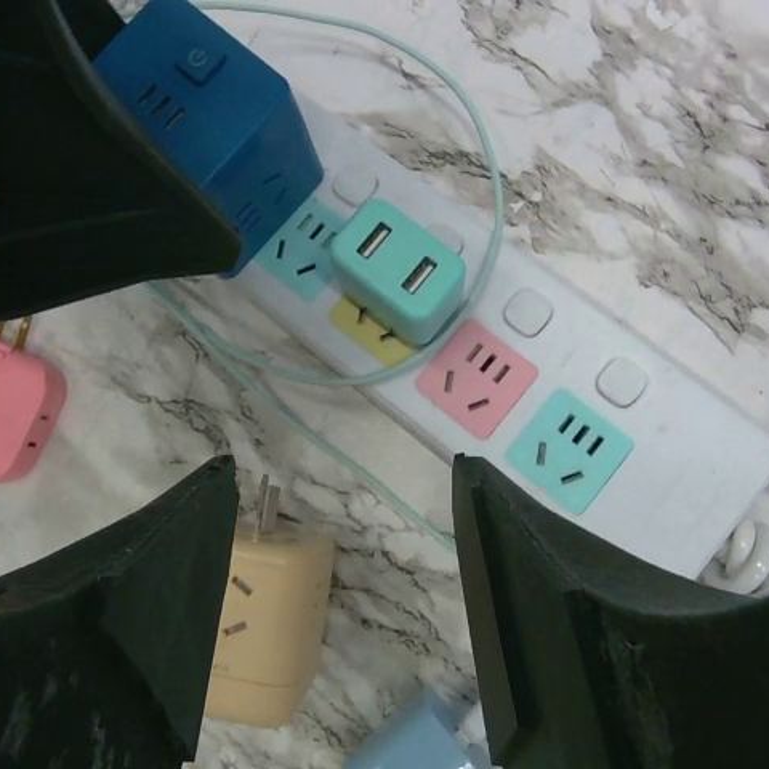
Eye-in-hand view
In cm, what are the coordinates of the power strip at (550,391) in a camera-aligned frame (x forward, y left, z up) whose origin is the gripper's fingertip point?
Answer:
[7.7, -7.0, 1.9]
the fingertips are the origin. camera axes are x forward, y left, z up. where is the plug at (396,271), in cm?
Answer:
[4.2, -1.3, 5.5]
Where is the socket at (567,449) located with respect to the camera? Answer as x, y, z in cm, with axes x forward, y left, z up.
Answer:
[22.2, -6.9, -2.1]
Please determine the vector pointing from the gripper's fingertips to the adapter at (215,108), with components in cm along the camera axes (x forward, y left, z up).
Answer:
[4.1, 4.2, 10.5]
